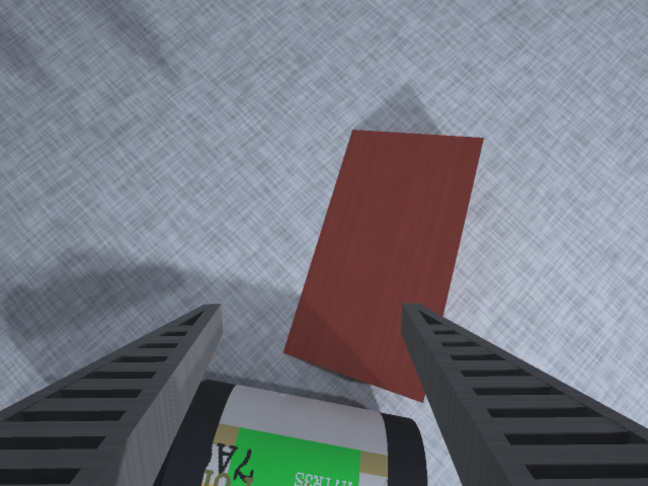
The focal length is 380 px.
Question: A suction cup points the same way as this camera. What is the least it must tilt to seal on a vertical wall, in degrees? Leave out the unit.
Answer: 78

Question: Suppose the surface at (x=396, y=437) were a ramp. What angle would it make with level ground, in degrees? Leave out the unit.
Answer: 58

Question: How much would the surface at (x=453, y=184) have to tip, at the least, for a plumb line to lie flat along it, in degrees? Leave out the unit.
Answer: 65

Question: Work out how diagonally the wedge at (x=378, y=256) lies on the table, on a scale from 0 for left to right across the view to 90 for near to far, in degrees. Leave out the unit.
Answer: 73

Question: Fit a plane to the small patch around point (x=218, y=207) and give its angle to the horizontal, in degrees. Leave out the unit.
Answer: 0

